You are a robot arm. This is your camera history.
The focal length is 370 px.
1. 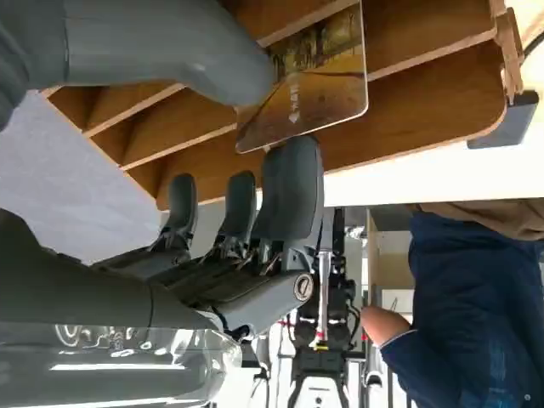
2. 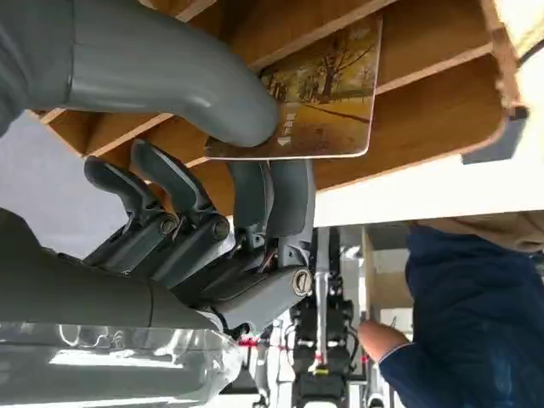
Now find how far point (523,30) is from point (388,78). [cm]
18.4
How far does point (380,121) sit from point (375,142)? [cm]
1.0
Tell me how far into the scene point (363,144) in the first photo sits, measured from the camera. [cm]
14.6
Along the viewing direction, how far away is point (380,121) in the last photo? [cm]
15.1
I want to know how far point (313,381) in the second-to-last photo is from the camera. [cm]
152.9
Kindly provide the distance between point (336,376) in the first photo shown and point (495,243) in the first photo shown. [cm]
104.3
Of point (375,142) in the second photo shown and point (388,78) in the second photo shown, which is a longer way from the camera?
point (375,142) in the second photo shown
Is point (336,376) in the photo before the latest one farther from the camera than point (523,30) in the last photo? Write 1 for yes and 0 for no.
1
